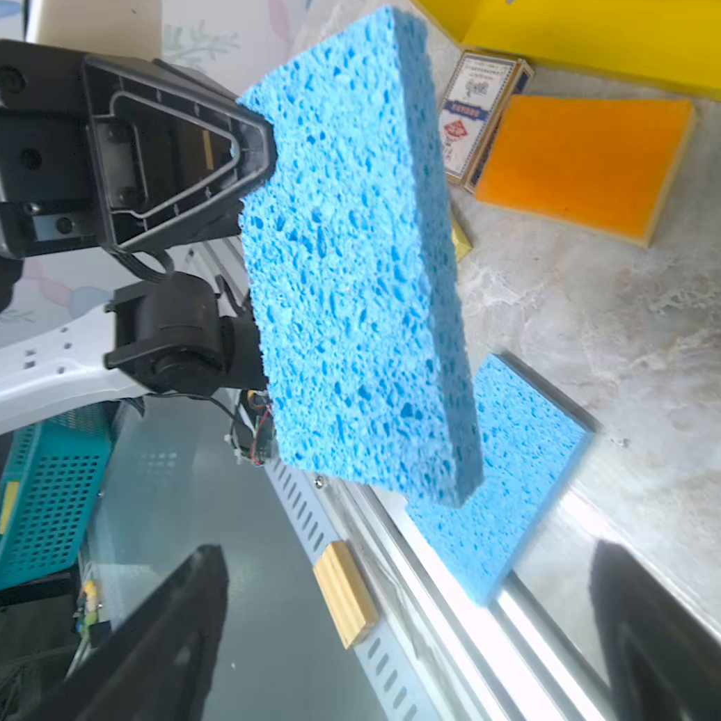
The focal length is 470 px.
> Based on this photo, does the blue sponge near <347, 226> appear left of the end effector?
Yep
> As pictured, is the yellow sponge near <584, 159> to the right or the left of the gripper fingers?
Right
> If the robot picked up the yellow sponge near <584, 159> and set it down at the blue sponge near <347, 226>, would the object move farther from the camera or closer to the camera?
Closer
